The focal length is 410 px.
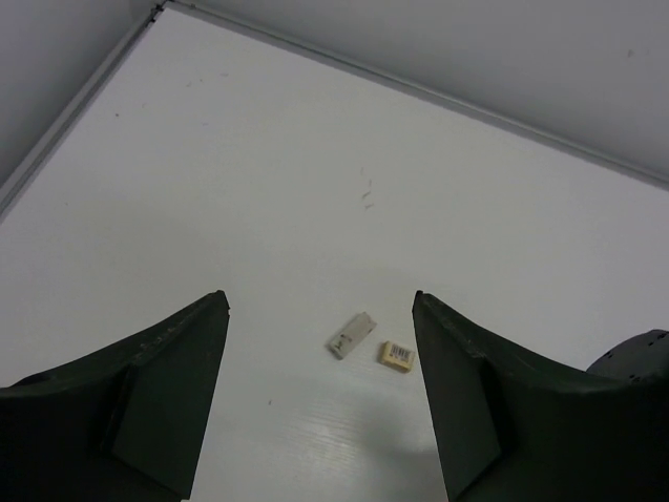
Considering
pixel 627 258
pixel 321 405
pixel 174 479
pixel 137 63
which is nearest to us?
pixel 174 479

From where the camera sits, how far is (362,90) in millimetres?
616

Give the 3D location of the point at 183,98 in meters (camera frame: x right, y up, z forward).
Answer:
(-0.195, 0.197, 0.530)

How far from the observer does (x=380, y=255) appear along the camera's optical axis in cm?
48.6

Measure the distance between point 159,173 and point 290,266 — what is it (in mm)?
185

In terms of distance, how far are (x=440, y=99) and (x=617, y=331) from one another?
425 millimetres

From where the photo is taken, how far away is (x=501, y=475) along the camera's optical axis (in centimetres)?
7.5

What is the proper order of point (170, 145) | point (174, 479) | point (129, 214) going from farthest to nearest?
1. point (170, 145)
2. point (129, 214)
3. point (174, 479)

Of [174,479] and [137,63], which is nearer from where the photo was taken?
[174,479]

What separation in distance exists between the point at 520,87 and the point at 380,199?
1.117ft

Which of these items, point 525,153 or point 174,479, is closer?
point 174,479

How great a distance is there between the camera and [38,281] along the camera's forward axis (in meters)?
0.386

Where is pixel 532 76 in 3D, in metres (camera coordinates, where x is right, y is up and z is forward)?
(0.313, 0.275, 0.641)

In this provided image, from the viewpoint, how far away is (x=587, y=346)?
19.52 inches

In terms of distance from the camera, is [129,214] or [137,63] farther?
[137,63]

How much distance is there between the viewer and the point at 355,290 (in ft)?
1.502

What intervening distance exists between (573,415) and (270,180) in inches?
18.67

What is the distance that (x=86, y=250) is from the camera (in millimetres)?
410

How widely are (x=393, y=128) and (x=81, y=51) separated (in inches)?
18.50

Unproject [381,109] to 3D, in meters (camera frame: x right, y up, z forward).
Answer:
(0.070, 0.208, 0.606)

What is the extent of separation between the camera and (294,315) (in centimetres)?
42.8

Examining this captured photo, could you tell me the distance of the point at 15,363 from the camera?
35.1cm
